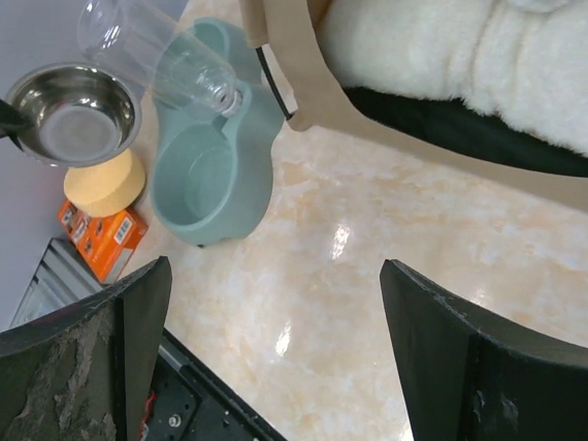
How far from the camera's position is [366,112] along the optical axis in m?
0.387

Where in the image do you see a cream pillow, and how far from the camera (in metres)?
[452,55], 0.297 metres

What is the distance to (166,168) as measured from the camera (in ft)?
1.656

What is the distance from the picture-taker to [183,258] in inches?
20.30

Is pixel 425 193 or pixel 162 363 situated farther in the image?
pixel 162 363

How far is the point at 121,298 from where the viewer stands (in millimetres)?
102

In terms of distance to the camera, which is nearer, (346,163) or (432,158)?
(432,158)

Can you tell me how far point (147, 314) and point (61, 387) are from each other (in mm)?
47

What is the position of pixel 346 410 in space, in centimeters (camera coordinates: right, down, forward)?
(4.8, 17.6, 37.8)

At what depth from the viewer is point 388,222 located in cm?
39.4

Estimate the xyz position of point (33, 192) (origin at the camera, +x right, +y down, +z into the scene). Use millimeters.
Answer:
(-407, -44, 618)

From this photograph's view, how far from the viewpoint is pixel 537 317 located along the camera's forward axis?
320mm

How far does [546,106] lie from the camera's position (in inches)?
10.61

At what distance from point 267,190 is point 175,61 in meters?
0.168

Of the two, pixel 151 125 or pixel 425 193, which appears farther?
pixel 151 125

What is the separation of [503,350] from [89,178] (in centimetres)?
57.8

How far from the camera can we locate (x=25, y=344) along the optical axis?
7.2 centimetres

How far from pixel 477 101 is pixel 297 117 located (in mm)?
186
